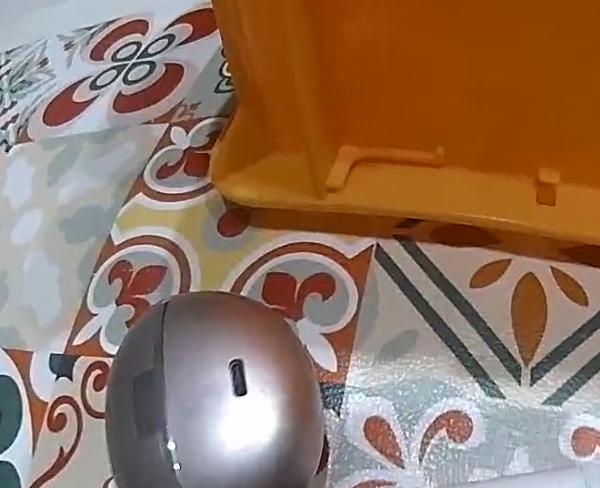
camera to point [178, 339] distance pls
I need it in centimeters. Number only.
12.5

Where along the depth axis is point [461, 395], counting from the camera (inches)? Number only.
5.2

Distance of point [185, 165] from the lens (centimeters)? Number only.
20.3

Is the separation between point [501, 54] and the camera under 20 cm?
yes

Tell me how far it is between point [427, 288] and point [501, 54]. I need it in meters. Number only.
0.068

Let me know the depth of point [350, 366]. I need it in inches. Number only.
5.6

